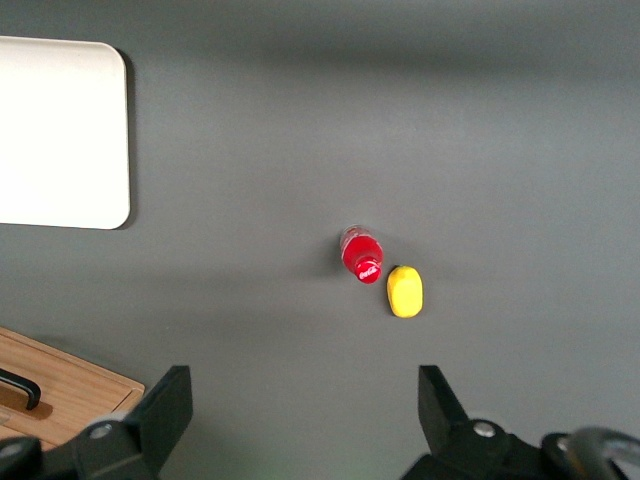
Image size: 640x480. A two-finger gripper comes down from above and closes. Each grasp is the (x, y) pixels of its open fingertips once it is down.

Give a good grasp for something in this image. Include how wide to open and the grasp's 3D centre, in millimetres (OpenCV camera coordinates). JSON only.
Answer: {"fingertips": [[341, 268], [385, 249]], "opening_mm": 54, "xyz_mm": [44, 22, 439]}

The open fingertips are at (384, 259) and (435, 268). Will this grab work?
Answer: No

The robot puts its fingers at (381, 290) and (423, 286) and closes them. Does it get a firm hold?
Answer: Yes

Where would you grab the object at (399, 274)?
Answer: [[380, 289], [424, 287]]

